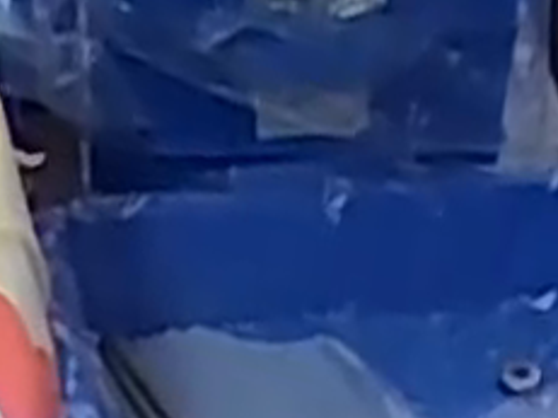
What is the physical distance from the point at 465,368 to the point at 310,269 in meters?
0.14

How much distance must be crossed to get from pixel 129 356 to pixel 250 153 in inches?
6.36

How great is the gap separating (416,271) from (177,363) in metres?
0.18

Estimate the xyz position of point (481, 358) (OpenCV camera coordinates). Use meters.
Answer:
(0.146, 0.108, 1.297)

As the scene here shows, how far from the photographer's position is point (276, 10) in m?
1.22

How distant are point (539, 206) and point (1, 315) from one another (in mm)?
877

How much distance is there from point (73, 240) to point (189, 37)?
15.5cm

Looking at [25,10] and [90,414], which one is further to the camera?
[25,10]

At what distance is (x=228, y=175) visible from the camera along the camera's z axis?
4.095ft

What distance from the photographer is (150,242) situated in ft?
4.07

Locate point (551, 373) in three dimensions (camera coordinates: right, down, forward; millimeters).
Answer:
(192, 116, 1264)

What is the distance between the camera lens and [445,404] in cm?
122.5

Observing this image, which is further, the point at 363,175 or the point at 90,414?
the point at 363,175

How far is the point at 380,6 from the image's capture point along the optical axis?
1.21 metres

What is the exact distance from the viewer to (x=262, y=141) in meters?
1.26

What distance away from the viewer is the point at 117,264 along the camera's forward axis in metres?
1.24

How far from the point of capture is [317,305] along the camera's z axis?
127.8 centimetres

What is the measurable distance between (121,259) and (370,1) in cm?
24.2

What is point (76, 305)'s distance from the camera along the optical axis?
1.21 metres

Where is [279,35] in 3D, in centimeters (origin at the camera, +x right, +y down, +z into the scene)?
(0.0, -11.7, 122.3)
